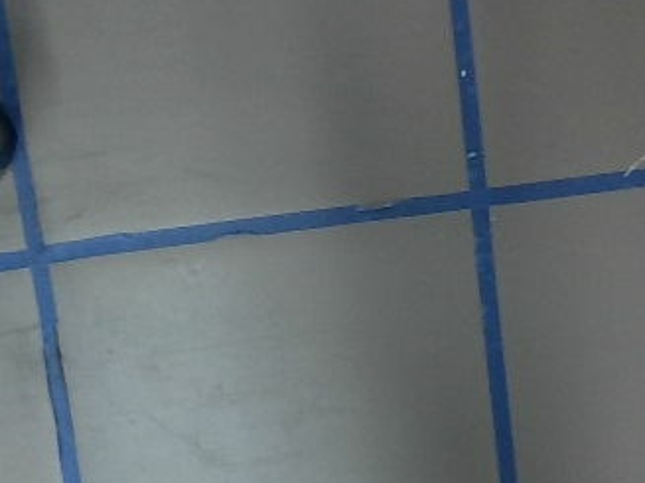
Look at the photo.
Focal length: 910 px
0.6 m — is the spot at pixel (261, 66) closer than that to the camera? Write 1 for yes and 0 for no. 1
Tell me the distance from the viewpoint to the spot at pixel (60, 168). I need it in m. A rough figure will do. 0.48 m
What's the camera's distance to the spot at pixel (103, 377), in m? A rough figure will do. 0.49 m
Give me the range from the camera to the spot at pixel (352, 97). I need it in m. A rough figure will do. 0.49 m
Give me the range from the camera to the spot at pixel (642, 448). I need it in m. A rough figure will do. 0.51 m
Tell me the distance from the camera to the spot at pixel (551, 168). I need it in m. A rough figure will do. 0.50 m
